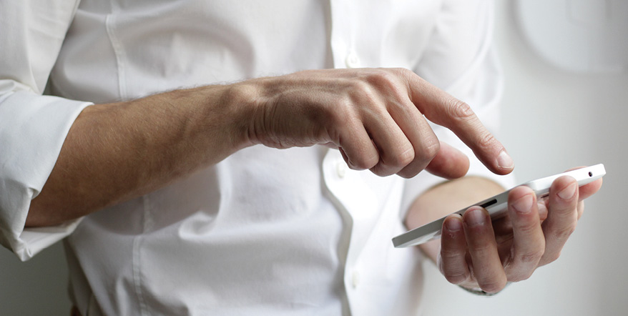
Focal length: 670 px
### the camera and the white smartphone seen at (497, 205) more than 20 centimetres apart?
yes

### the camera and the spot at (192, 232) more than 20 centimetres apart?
yes

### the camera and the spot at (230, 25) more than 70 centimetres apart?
no

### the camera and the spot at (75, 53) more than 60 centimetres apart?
no

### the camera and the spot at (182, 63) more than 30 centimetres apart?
yes

